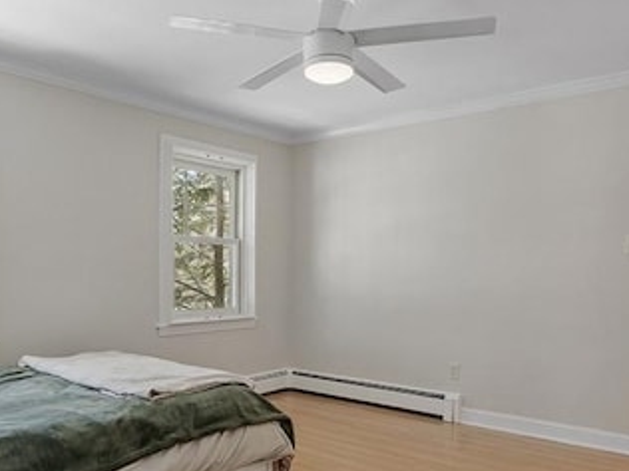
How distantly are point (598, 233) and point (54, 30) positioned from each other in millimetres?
3564

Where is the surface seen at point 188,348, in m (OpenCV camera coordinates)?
(-1.03, 0.93, 4.58)

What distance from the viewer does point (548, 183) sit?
4.14 m

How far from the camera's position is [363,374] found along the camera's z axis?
5.02m

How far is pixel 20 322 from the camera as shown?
356 cm

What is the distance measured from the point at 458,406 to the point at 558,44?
262 cm

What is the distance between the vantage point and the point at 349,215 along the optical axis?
5.21 m

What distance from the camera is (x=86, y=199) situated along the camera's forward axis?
395 centimetres

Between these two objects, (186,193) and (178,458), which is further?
(186,193)

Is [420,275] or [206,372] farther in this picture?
[420,275]

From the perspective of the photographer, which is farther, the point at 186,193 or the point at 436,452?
the point at 186,193

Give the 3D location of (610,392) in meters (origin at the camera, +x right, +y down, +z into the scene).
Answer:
(1.95, 1.05, 3.76)

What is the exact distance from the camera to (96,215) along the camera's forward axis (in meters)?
4.00

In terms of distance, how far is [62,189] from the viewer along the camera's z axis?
12.5 feet

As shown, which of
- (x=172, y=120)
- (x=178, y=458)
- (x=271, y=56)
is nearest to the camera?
(x=178, y=458)

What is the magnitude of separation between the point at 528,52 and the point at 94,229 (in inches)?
119

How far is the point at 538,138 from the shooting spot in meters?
4.19

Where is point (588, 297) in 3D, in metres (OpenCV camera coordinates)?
(1.86, 0.43, 3.92)

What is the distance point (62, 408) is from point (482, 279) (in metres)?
3.13

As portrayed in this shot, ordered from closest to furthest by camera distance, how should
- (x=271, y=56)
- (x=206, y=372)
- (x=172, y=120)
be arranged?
1. (x=206, y=372)
2. (x=271, y=56)
3. (x=172, y=120)

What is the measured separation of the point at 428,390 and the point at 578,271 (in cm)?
147

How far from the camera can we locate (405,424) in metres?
4.31

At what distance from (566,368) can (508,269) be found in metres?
0.80
